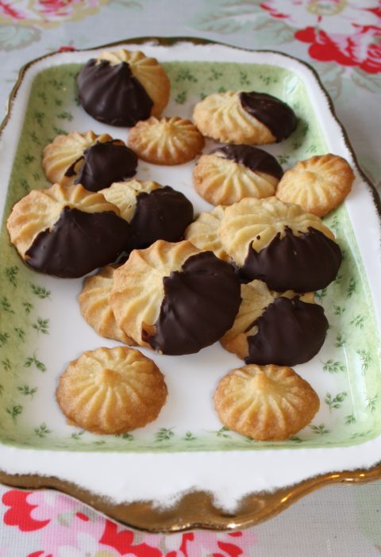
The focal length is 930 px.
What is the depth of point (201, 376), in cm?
39.1
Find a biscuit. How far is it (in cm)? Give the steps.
Position in the image: (175, 297)
Endpoints: (111, 294), (240, 301)
Span in the image = √((240 - 111)² + (301 - 294)²) = 129 px
Physical span ≈ 5.3 cm
Depth = focal length × physical span / span in the image = 930 × 5.3 / 129 = 38.2 cm
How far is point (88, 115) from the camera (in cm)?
49.3
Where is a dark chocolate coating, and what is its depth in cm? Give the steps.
Position in the image: (78, 243)
Endpoints: (25, 261), (129, 226)
Span in the image = √((129 - 25)² + (261 - 226)²) = 110 px
Physical span ≈ 4.8 cm
Depth = focal length × physical span / span in the image = 930 × 4.8 / 110 = 40.6 cm
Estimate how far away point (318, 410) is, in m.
0.384
